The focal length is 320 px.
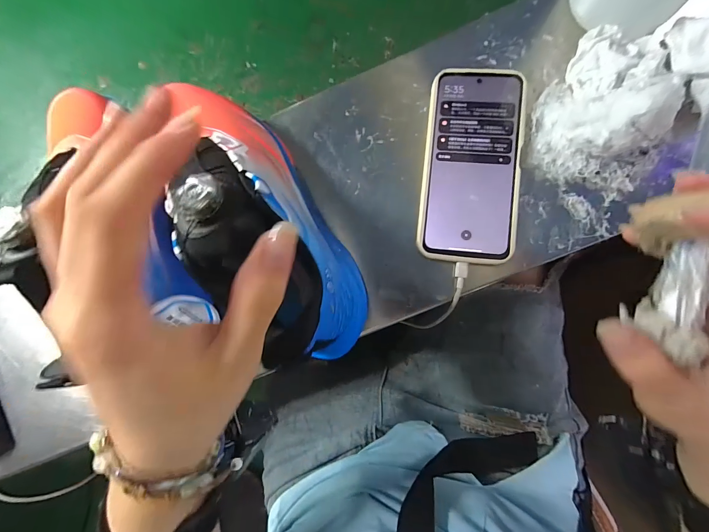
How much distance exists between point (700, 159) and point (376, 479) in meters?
0.336

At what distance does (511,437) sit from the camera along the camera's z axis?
0.335m

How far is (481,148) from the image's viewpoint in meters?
0.281

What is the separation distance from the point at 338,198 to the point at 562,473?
0.367m

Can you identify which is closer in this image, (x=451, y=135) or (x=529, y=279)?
(x=451, y=135)

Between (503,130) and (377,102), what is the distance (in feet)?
0.393

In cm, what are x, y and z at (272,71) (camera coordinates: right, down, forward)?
(-9.2, -21.8, 35.7)

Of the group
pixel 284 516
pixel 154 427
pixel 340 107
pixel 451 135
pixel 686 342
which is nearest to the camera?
pixel 154 427

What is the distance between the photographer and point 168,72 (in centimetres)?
37.4

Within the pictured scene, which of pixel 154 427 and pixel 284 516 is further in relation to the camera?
pixel 284 516

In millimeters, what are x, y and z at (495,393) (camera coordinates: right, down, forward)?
(154, 139, 347)

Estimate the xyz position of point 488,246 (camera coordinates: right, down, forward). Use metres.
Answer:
(0.115, -0.017, 0.275)

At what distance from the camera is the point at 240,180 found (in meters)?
0.203

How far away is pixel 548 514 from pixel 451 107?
0.400m

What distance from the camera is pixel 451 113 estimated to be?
286mm

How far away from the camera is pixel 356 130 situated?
0.309 meters

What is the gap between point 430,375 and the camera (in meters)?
0.401

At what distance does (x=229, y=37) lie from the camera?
0.369 meters

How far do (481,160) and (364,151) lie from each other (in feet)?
0.351

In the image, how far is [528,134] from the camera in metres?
0.282

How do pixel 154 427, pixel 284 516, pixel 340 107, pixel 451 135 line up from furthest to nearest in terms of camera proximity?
pixel 284 516
pixel 340 107
pixel 451 135
pixel 154 427

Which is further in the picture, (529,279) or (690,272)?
(529,279)

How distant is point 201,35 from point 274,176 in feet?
0.878
